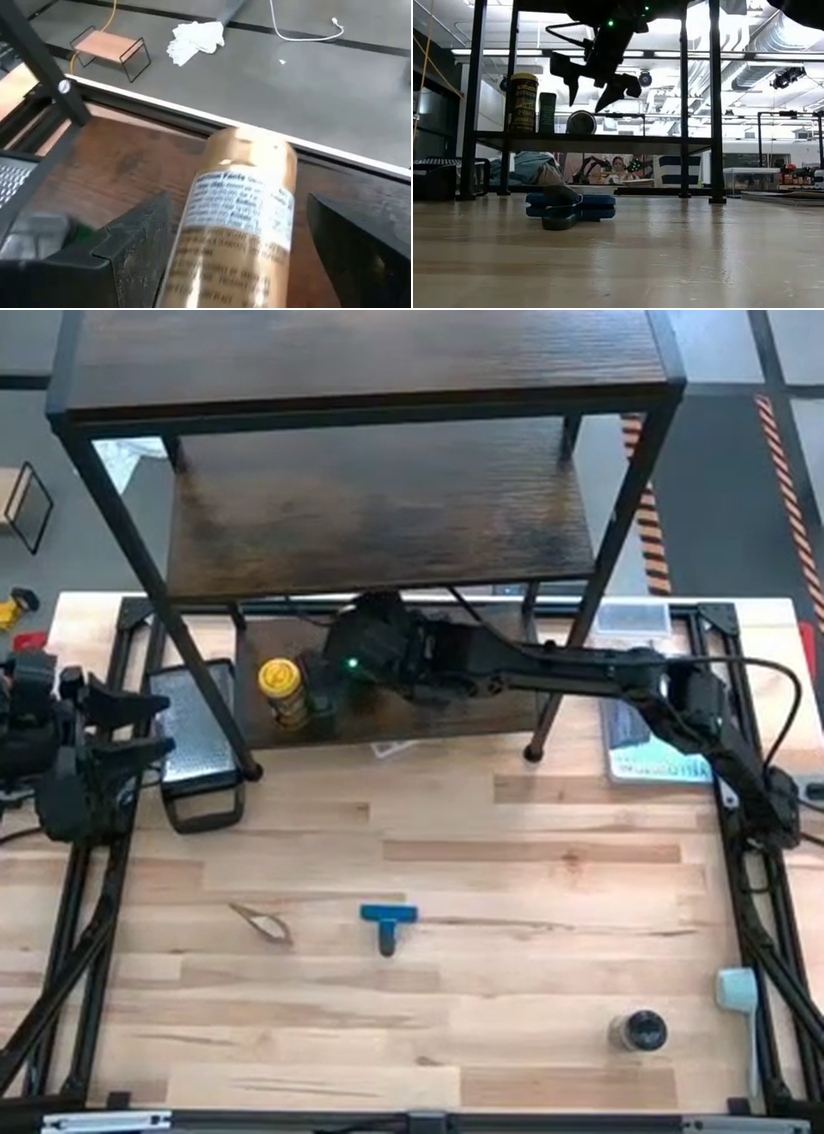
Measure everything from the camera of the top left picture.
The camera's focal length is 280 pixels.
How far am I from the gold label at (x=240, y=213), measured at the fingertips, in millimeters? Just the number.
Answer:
21
